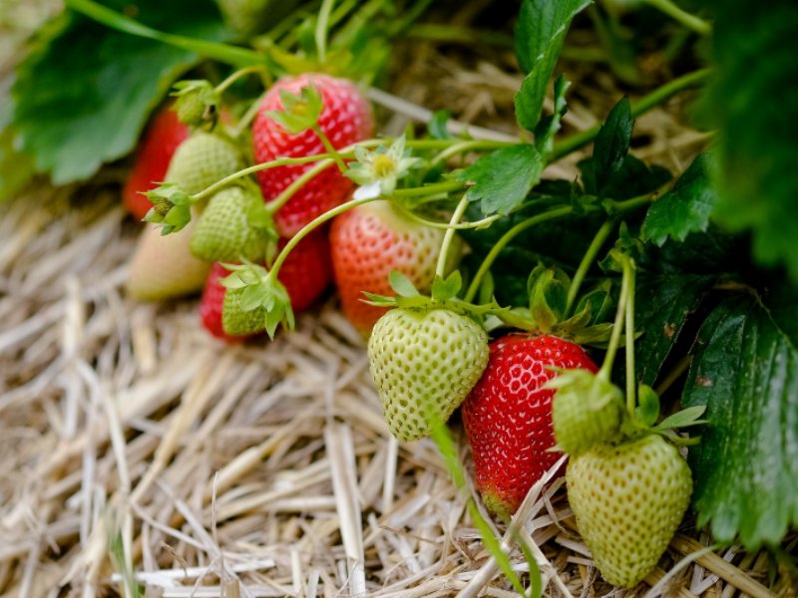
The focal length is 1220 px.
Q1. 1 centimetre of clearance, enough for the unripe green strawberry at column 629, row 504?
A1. No

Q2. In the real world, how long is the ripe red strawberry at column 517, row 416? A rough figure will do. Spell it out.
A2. Four centimetres

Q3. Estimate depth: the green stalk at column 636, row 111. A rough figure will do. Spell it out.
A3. Thirty-two centimetres

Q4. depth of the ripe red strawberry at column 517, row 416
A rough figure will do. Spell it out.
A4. Twenty-nine centimetres

